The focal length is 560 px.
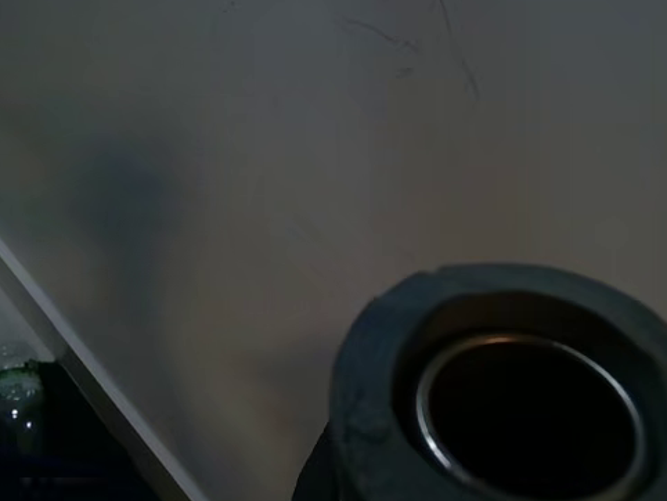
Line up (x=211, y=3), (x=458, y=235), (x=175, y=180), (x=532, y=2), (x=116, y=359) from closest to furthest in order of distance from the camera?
(x=532, y=2) → (x=458, y=235) → (x=211, y=3) → (x=175, y=180) → (x=116, y=359)

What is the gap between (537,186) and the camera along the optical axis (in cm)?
24.7

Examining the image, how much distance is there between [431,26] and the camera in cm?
25.8

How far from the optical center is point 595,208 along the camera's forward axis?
23.1 centimetres

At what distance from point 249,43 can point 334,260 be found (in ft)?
0.467

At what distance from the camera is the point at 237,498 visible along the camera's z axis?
0.585m

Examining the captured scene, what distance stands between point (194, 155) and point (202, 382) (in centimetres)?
23.3

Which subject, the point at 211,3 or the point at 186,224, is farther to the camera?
the point at 186,224

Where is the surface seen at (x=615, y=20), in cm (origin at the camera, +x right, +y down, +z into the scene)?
(10.5, -8.6, 20.3)

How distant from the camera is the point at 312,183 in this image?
35.2cm

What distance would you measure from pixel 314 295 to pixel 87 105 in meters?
0.293

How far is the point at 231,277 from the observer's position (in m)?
0.451

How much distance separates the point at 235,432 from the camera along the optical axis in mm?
537

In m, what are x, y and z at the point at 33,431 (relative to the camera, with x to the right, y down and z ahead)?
(-0.363, 0.220, 0.696)

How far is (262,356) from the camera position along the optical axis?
1.505ft

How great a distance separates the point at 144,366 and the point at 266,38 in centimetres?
42.7

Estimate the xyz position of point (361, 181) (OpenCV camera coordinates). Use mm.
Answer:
(17, -39, 321)

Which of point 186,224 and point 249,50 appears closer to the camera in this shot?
point 249,50

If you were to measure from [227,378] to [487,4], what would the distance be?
38.7cm

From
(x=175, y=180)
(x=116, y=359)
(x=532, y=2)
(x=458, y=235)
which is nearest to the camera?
(x=532, y=2)

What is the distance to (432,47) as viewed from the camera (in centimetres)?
26.1

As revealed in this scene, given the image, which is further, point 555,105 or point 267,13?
point 267,13

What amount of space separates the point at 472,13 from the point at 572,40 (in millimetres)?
47
